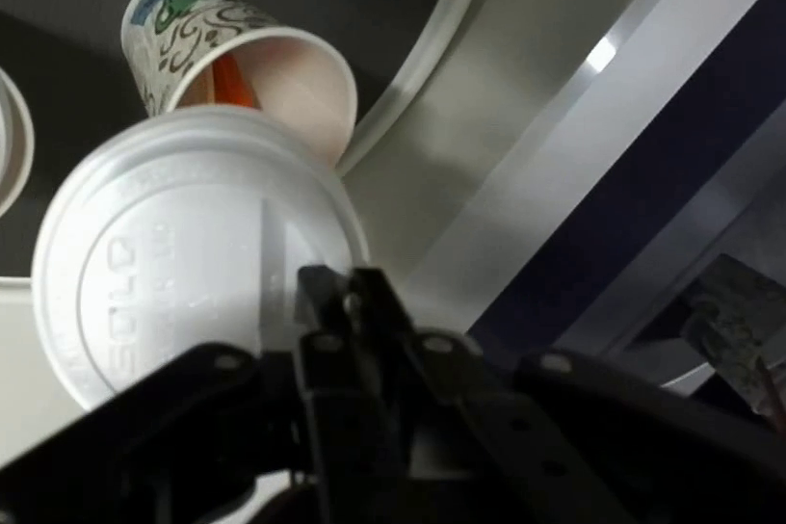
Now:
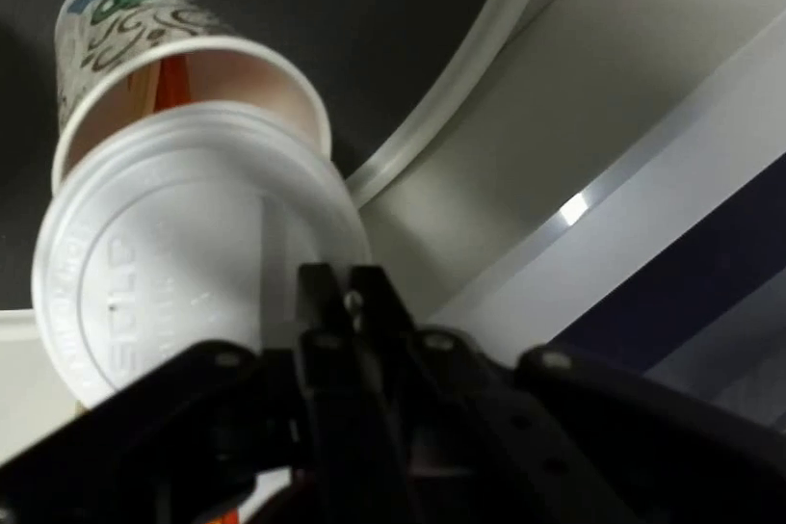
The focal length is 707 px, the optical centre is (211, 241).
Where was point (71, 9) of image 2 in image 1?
[133, 21]
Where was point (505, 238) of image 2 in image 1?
[518, 125]
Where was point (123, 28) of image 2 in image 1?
[184, 34]
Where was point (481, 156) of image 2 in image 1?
[487, 59]
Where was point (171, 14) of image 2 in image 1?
[217, 15]
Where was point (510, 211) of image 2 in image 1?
[518, 101]
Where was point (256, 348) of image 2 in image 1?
moved
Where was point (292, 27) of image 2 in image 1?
out of view
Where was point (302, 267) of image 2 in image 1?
moved
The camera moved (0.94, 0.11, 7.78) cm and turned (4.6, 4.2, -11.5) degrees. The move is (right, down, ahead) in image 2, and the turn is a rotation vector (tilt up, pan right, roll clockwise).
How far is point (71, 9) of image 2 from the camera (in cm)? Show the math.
Same point in image 1: (133, 21)
Lens distortion: small
Without the rotation = (133, 21) rotated by (-4.6, -4.2, 11.5) degrees = (122, 64)
Shift in y = 64 - 9 = 55 px
Pixels from centre = 64 - 241 = -177 px
Depth = (focal length * move down - pixels from centre * move ahead) / shift = (707 * 0.11 - (-177) * 7.78) / 55 = (77.77 - (-1377.06)) / 55 = 1454.83 / 55 = 26.5 cm
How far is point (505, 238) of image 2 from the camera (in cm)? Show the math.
Same point in image 1: (518, 125)
Lens distortion: small
Without the rotation = (518, 125) rotated by (-4.6, -4.2, 11.5) degrees = (467, 241)
Shift in x = 467 - 505 = -38 px
Pixels from centre = 467 - 211 = 256 px
Depth = (focal length * move right - pixels from centre * move ahead) / shift = (707 * 0.94 - 256 * 7.78) / (-38) = (664.58 - 1991.68) / (-38) = -1327.1 / (-38) = 34.9 cm
